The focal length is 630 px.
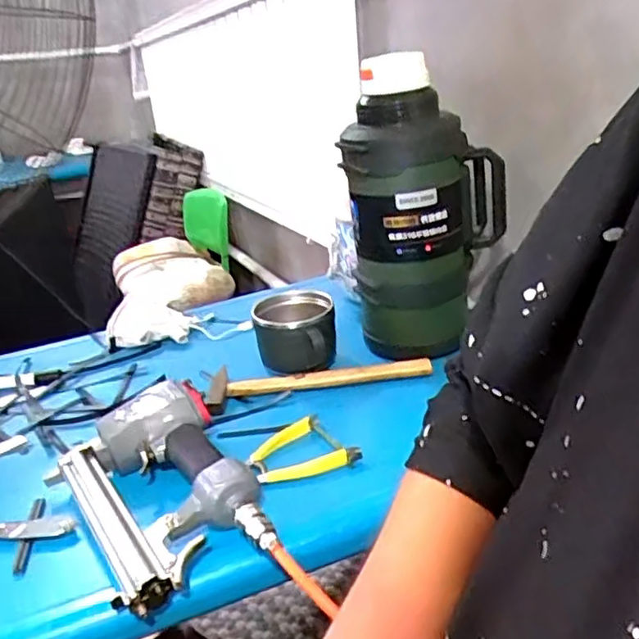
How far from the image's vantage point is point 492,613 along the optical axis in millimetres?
229

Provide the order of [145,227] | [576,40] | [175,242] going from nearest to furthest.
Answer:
[576,40] < [175,242] < [145,227]

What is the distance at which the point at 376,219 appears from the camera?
74.8 centimetres

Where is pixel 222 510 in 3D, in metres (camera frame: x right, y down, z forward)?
(-0.082, 0.163, 0.533)

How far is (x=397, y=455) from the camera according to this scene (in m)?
0.620

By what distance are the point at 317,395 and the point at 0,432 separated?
0.392 metres

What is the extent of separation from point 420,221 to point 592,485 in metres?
0.566

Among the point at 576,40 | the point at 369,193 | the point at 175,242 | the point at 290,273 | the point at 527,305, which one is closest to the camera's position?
the point at 527,305

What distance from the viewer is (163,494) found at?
61.2cm

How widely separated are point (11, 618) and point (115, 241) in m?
2.106

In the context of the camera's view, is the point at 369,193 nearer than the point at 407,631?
No

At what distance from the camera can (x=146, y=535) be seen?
1.673 ft

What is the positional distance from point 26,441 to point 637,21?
2.573ft

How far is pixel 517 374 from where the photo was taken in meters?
0.270

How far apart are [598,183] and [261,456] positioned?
47.8 cm

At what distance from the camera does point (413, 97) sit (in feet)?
2.332

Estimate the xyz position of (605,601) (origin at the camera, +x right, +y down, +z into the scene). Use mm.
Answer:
(77, 76, 169)

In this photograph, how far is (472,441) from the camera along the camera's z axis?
1.109 feet

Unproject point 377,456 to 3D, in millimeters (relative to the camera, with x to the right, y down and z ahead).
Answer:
(57, 136, 623)

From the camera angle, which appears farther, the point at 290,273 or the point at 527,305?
the point at 290,273

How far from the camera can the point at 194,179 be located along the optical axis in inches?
92.95

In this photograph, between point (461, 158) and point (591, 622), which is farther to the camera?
point (461, 158)

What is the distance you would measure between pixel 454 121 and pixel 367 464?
41.3 centimetres
